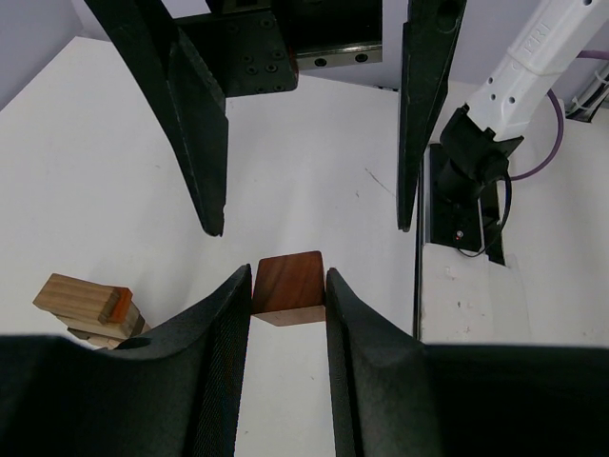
Please compare the tower at (90, 307) and the reddish-brown wood block at (287, 288) and say which is nearer to the camera. Between the tower at (90, 307) and the reddish-brown wood block at (287, 288), the one that comes first in depth is the reddish-brown wood block.
Which of the spot at (112, 28) and the spot at (103, 327) is at the greater distance from the camera? Comparing how far the spot at (112, 28) and the spot at (103, 327) are from the camera, the farther is the spot at (103, 327).
Estimate how far the reddish-brown wood block at (287, 288) lies from the spot at (112, 28) in the physical scene. A rough figure will do. The spot at (112, 28) and the reddish-brown wood block at (287, 288) are 116 mm apart.
